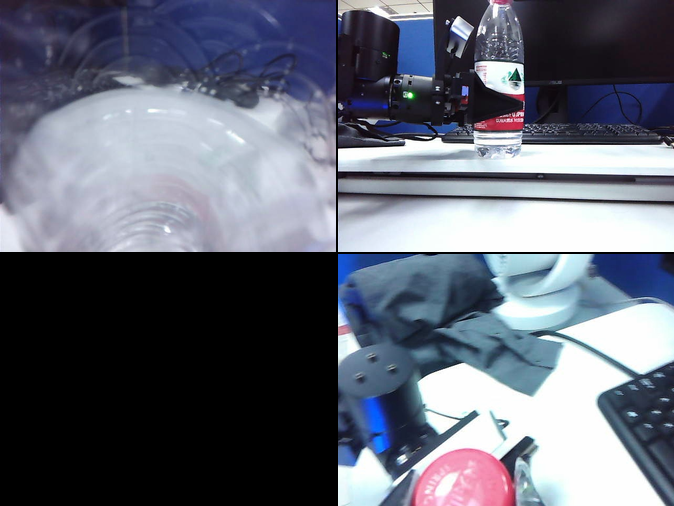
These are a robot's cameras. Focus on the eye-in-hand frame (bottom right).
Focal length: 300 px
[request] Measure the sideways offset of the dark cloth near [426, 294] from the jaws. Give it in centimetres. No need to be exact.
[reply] 10 left
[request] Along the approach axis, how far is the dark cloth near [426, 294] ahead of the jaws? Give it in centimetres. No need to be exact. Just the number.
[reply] 37
